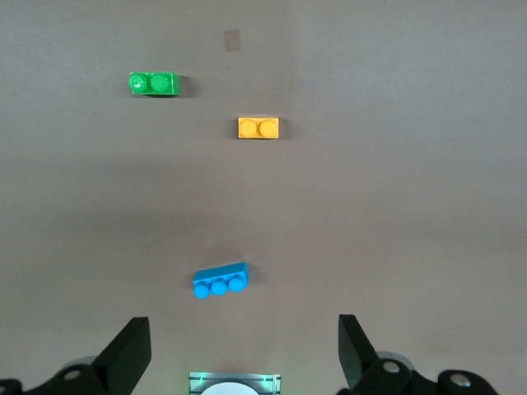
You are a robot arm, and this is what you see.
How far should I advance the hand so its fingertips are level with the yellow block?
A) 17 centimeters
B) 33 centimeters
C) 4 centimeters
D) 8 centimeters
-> B
